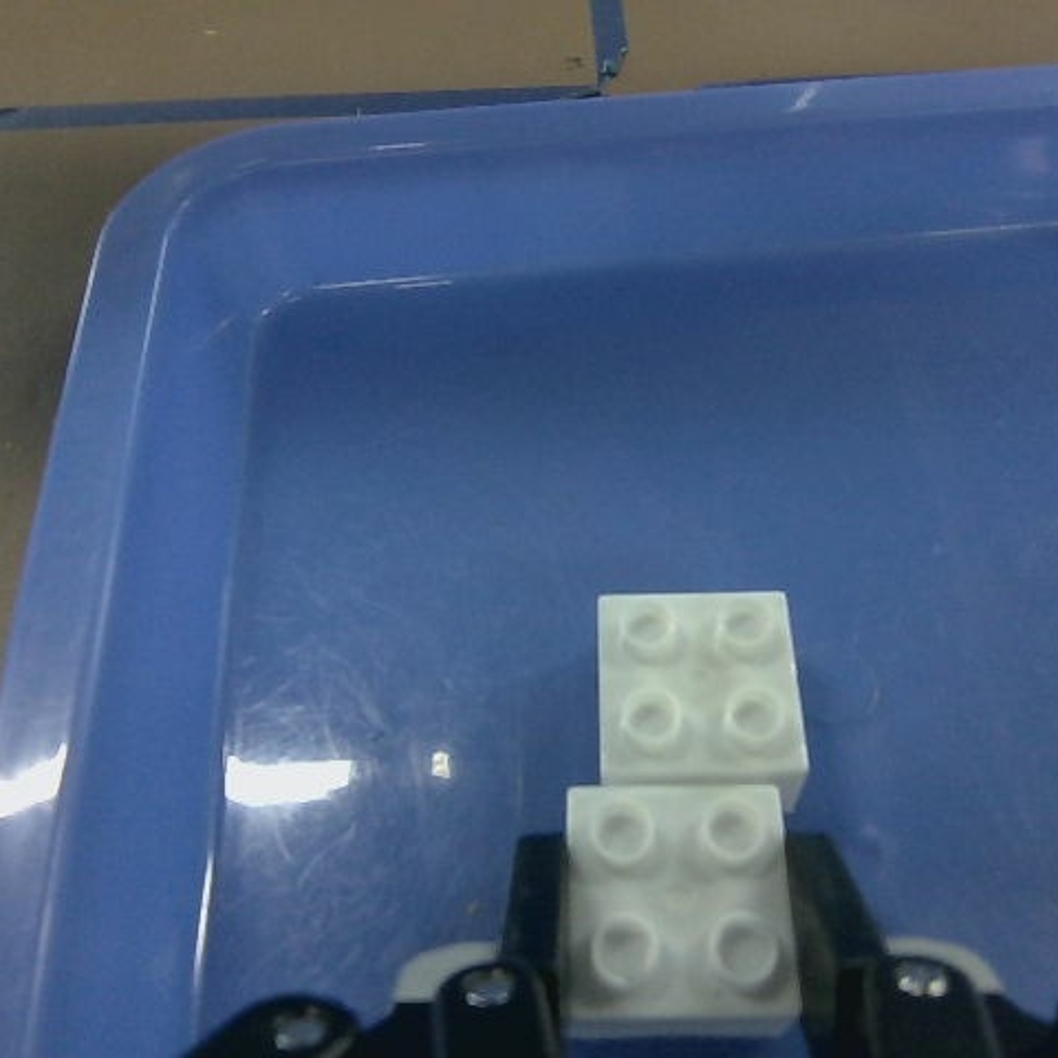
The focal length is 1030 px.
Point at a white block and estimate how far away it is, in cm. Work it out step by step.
Location: (679, 942)
Edge pixels: (566, 912), (788, 909)
Apparent size = √((788 − 566)² + (912 − 909)²) = 222 px
Actual size ≈ 3.1 cm
Distance = focal length × actual size ÷ apparent size = 1030 × 3.1 ÷ 222 = 14.4 cm
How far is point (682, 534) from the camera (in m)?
0.206
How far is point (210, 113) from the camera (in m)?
0.288
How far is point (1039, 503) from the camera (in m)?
0.209
